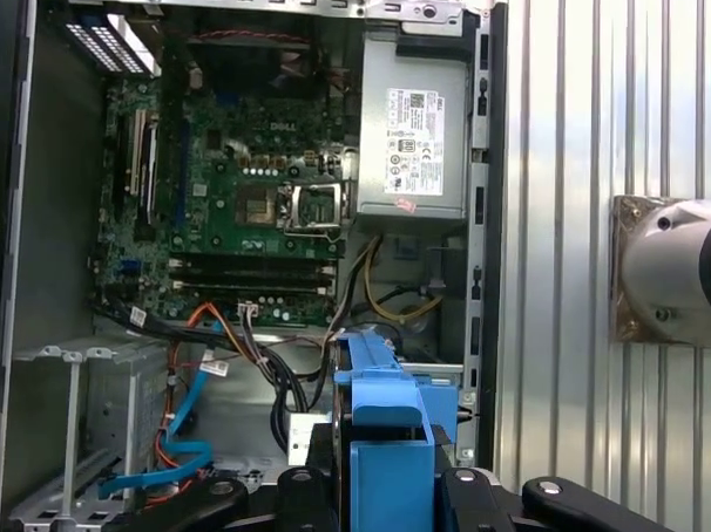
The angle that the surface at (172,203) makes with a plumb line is 1°.
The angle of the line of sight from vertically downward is 5°.
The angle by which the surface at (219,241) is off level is 1°.
